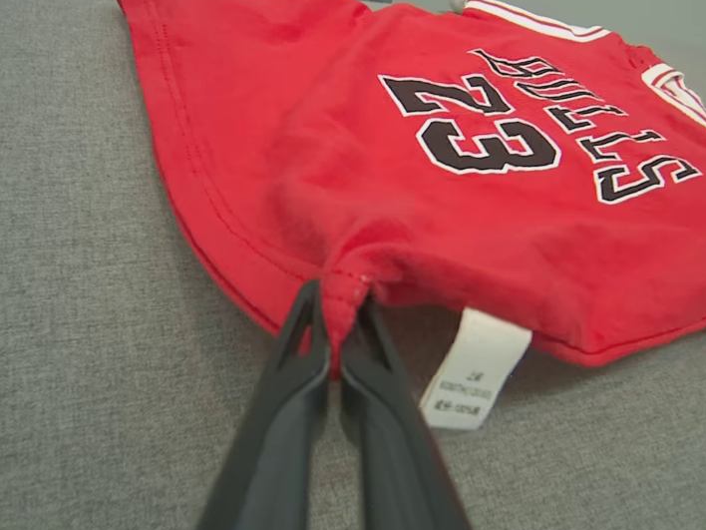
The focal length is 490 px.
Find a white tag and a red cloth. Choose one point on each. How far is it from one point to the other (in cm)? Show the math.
White tag: at (490, 345), depth ≈ 15.2 cm
Red cloth: at (538, 194), depth ≈ 22.7 cm
Offset across the image ≈ 7.8 cm
Depth offset = 22.7 − 15.2 = 7.5 cm
Distance = √(offset across the image² + depth offset²) = √(7.8² + 7.5²) = 10.8 cm
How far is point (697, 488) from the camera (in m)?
0.172
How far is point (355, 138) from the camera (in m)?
0.226
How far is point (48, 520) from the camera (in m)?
0.125
